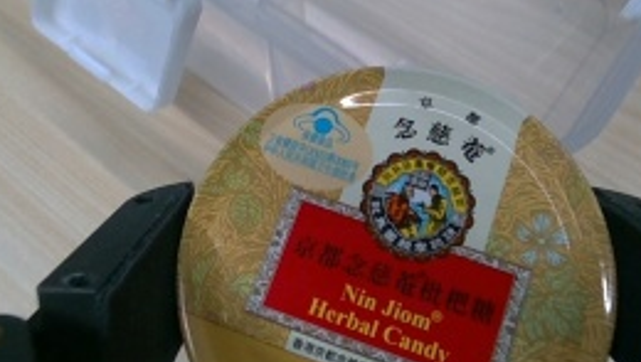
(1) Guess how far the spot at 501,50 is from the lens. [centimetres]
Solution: 27.4 cm.
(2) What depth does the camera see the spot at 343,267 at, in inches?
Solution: 2.9 in.
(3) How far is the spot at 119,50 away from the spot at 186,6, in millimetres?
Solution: 44 mm.
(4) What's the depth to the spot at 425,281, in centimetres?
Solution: 7.2 cm.
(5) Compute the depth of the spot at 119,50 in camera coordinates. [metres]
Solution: 0.202 m.
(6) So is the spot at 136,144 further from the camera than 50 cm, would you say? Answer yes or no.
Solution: No.
